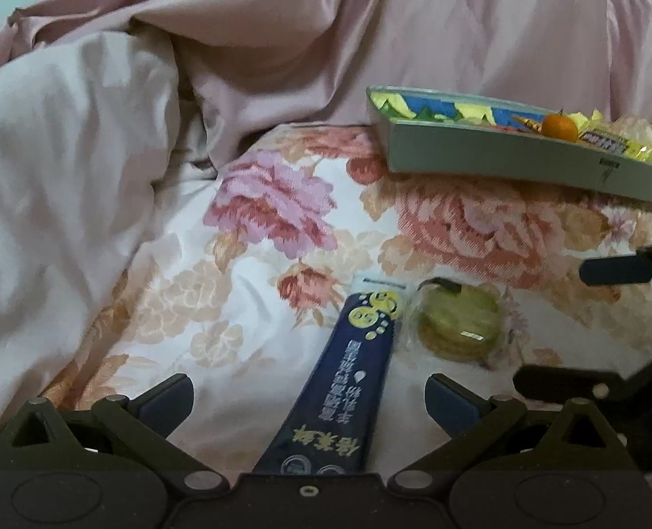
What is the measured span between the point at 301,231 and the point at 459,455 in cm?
21.7

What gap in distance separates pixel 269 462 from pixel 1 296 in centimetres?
14.2

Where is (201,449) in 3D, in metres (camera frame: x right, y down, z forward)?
(-0.057, 0.084, 0.141)

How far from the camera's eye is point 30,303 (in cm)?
12.8

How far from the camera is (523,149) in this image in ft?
0.706

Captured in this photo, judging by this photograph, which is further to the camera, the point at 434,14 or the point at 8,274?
the point at 434,14

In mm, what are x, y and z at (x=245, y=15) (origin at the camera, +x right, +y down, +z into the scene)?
(-72, -240, 276)

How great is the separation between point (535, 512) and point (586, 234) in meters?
0.297

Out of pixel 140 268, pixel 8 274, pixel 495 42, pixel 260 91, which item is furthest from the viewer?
pixel 495 42

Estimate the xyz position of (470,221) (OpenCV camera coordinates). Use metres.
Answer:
(0.114, -0.035, 0.268)

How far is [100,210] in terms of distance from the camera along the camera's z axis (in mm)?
192

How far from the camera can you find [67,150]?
163 millimetres

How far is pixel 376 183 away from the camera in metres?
0.270

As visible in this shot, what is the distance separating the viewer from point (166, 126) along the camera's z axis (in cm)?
28.5

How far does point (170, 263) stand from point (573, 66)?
2.312 ft

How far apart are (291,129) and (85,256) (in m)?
0.237

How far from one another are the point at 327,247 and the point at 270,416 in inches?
5.60

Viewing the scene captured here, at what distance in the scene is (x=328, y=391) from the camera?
15.8 cm

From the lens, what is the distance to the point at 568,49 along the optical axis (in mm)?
437

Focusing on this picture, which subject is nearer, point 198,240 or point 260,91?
point 198,240

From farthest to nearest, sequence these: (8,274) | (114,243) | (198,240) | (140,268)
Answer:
(198,240) → (140,268) → (114,243) → (8,274)

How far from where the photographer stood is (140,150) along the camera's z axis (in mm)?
240

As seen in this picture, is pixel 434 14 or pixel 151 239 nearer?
pixel 151 239
